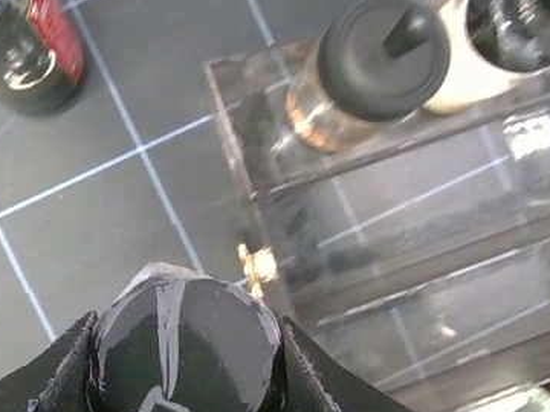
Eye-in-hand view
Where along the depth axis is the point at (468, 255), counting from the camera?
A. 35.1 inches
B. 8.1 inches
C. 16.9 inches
C.
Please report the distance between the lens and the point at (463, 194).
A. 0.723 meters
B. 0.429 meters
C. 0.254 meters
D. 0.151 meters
B.
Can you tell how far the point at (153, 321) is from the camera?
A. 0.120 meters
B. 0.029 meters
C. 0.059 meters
A.
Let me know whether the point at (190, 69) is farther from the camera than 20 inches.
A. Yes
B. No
B.
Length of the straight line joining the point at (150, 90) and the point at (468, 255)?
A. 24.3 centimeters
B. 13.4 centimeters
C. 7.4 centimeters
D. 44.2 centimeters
A.
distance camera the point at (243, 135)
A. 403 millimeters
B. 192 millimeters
A.
